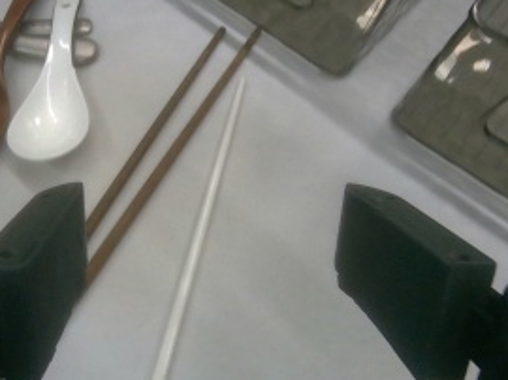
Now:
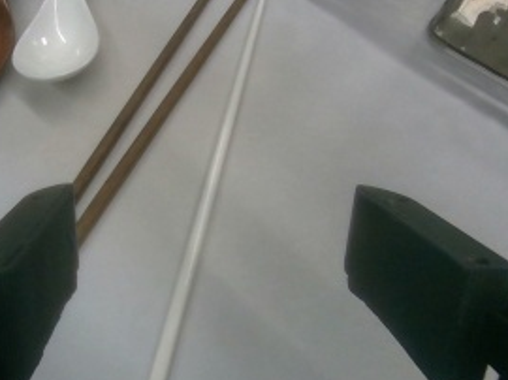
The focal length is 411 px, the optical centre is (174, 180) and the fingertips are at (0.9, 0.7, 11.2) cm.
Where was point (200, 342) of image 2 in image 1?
out of view
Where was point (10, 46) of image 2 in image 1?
[5, 121]
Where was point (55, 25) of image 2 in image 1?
[48, 104]
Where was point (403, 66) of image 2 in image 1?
[370, 152]
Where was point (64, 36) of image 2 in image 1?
[56, 116]
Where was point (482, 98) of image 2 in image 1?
[439, 184]
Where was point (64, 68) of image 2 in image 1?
[56, 149]
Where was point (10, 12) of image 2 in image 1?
[6, 87]
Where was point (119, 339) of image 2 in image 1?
out of view
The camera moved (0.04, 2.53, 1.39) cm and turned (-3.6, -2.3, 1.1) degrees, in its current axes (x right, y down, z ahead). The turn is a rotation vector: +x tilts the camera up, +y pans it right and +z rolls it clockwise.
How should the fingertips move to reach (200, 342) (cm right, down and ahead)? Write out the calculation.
Same point in image 1: out of view, so can't triangulate
Estimated depth ≈ 16.7 cm
Right of the camera = (x − centre x) × depth / focal length = (200 − 174) × 16.7 / 411 = 1.1 cm
Down from the camera = (y − centre y) × depth / focal length = (342 − 180) × 16.7 / 411 = 6.6 cm
Offset = (right, down, depth) − fingertips = (1.1, 6.6, 16.7) − (0.9, 0.7, 11.2) = (0.2, 5.9, 5.5) cm
Is that point where the fingertips would close? no
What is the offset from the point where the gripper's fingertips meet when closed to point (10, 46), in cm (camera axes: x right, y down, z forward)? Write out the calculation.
Same point in image 1: (5, 121)
Lens distortion: small
Corrected for the turn = (5, 121) rotated by (3.6, 2.3, -1.1) degrees = (21, 99)
Shift in y = 99 − 46 = 53 px
Pixels from centre = 99 − 180 = -81 px
Depth = (focal length × move down − pixels from centre × move ahead) / shift = (411 × 2.53 − (-81) × 1.39) / 53 = (1039.83 − (-112.59)) / 53 = 1152.42 / 53 = 21.7 cm
Right of the camera = (x − centre x) × depth / focal length = (10 − 174) × 21.7 / 411 = -8.7 cm
Down from the camera = (y − centre y) × depth / focal length = (46 − 180) × 21.7 / 411 = -7.1 cm
Offset = (right, down, depth) − fingertips = (-8.7, -7.1, 21.7) − (0.9, 0.7, 11.2) = (-9.6, -7.8, 10.5) cm
Is that point where the fingertips would close? no
